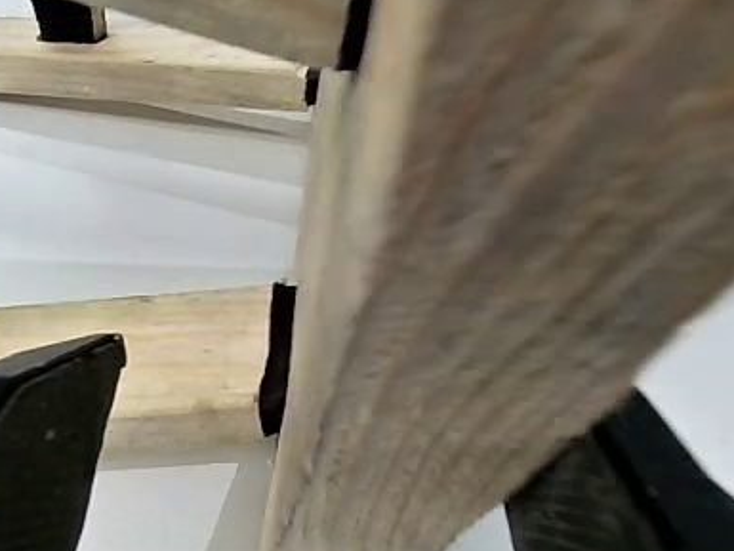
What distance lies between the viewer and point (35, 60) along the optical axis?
24.0cm

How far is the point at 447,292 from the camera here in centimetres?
5.3

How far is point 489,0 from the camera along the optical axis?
38 millimetres

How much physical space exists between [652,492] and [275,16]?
0.057 m

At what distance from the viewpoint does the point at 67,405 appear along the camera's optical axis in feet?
0.251

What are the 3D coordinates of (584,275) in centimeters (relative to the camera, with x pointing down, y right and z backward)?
(0.0, 1.9, -5.3)

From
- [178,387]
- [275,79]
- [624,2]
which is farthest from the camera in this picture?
[275,79]

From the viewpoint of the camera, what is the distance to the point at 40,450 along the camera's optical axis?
0.068 m

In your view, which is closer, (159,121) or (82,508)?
(82,508)

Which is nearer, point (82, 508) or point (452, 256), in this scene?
point (452, 256)

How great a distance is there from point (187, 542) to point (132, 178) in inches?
6.03

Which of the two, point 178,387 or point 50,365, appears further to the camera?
point 178,387

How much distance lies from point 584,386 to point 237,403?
94 mm

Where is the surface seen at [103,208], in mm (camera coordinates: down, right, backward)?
(-26, -101, -216)

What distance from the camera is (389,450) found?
6.8cm

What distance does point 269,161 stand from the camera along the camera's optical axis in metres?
0.246

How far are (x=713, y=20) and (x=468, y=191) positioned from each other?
0.70 inches

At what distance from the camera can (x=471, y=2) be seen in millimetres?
38

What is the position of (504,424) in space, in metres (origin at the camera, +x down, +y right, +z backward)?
(0.017, 0.015, -0.065)

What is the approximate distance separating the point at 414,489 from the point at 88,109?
0.822ft

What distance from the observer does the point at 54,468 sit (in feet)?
0.236

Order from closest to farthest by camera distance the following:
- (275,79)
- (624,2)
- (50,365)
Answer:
1. (624,2)
2. (50,365)
3. (275,79)
